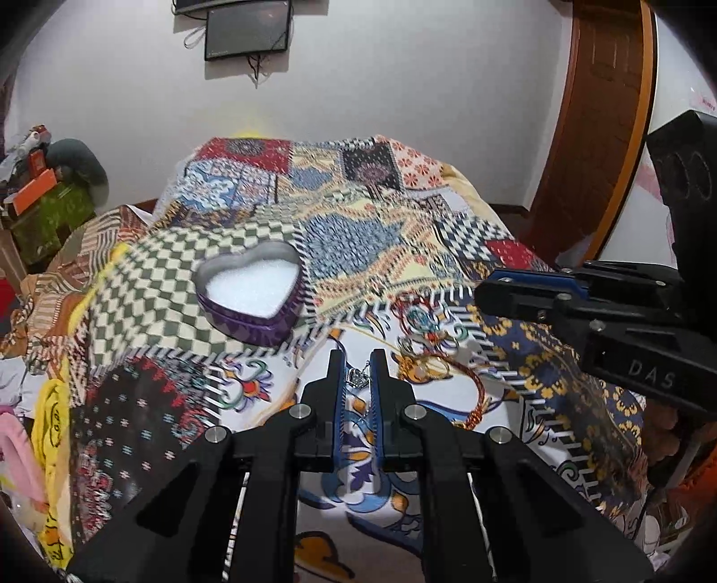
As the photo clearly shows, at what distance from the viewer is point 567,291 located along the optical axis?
0.097m

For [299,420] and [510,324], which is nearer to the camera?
[299,420]

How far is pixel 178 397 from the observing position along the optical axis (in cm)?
14.7

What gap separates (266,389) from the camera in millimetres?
169

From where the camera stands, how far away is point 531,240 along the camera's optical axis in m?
1.764

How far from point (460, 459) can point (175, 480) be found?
0.238 feet

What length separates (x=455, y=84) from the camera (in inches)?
47.18

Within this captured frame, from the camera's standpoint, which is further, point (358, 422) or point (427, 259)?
point (427, 259)

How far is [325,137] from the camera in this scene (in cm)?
129.1

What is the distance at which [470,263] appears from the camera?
1.030 feet

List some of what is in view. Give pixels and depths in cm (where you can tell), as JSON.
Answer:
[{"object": "purple heart-shaped tin", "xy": [251, 287], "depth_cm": 22.4}, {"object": "patchwork quilt", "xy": [403, 233], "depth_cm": 29.2}, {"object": "dark screen", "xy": [246, 29]}, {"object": "wooden door", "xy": [596, 112]}]

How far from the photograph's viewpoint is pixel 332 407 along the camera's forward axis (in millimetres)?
81

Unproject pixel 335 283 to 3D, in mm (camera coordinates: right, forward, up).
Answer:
(-23, 266, 6)

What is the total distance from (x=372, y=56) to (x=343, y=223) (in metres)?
1.287

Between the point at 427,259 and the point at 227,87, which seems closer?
the point at 427,259

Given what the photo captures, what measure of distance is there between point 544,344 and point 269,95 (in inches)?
56.65

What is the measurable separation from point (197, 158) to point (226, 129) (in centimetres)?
83.5

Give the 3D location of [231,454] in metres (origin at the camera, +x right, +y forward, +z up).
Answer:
(-0.035, 0.060, -0.046)
